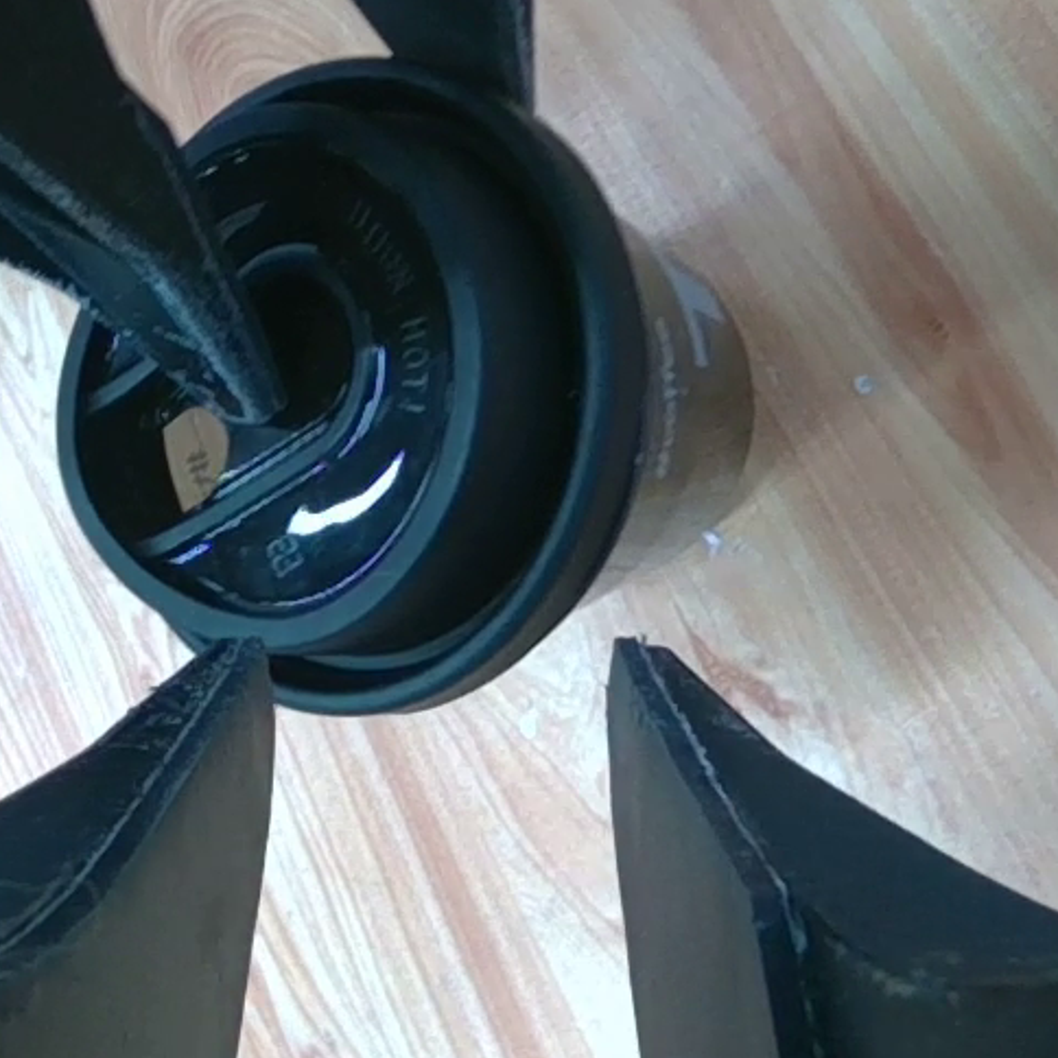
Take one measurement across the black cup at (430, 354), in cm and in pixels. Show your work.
Physical size ≈ 7.7 cm
Endpoints: (171, 621), (593, 187)
Size in the image = √((593 − 171)² + (621 − 187)²) = 605 px
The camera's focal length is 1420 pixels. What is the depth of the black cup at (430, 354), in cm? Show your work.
Distance from the camera = focal length × physical size / size in the image = 1420 × 7.7 / 605 = 18.1 cm
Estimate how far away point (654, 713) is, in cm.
11.9
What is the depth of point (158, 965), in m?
0.092
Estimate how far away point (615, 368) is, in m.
0.169
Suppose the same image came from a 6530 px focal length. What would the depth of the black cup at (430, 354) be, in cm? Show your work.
Distance from the camera = focal length × physical size / size in the image = 6530 × 7.7 / 605 = 83.1 cm
